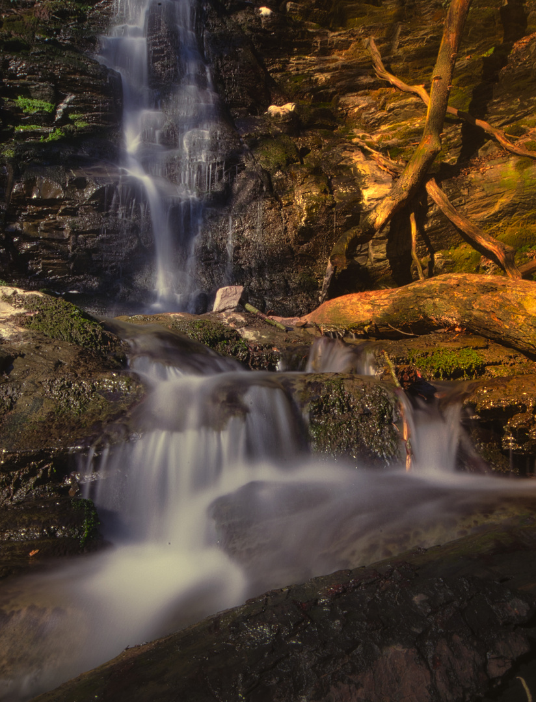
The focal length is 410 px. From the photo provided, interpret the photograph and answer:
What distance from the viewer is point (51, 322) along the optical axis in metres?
4.97

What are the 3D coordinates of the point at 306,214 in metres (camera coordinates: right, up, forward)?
(0.78, 2.80, 8.41)

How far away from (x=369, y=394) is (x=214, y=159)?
7364 millimetres

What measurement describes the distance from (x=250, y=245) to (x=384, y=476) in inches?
243

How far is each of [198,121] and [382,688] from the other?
11.5 meters

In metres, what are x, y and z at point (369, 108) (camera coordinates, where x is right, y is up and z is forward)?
(2.52, 5.99, 10.19)

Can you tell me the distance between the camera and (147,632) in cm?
233

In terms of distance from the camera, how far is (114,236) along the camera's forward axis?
880 centimetres

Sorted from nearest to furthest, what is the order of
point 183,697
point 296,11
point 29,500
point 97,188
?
point 183,697
point 29,500
point 97,188
point 296,11

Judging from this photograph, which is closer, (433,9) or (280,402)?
(280,402)

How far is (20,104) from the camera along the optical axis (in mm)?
9234

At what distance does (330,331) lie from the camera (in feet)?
22.4

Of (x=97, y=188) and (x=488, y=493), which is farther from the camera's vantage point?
(x=97, y=188)

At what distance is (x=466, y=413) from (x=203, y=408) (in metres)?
2.77

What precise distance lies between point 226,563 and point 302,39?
12960mm

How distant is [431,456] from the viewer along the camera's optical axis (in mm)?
4285

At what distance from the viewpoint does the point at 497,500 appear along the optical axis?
10.6 feet

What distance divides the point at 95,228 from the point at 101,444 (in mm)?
6455

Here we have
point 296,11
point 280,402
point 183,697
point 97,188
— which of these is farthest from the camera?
point 296,11

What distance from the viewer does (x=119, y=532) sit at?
10.9 ft

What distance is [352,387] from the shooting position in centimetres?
450

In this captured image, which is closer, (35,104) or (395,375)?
(395,375)

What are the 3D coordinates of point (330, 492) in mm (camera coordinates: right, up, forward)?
(546, -1231, 3584)
